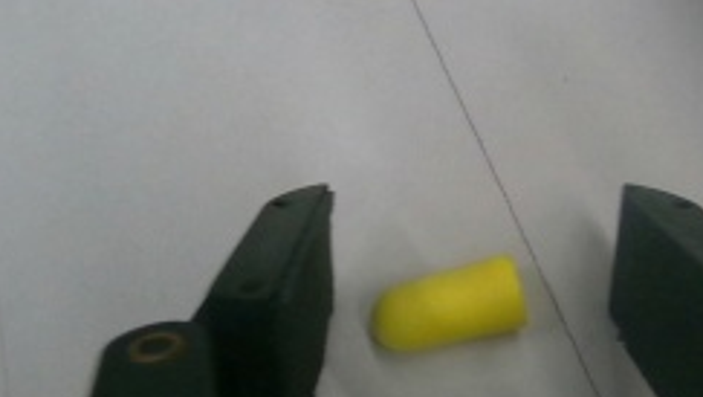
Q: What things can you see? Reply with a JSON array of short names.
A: ["yellow earplug-shaped object", "dark gripper fingers", "pale surface", "thin dark line"]
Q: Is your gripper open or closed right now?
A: My gripper is open.
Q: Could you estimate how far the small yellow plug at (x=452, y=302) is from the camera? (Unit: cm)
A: Close to 9.6 cm.
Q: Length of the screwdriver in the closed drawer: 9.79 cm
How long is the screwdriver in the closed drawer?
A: The screwdriver in the closed drawer is 9.79 cm long.
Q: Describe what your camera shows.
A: A small yellow object with one rounded end, like a foam earplug, lies on a pale surface beside a thin dark line, between two dark gripper fingers.
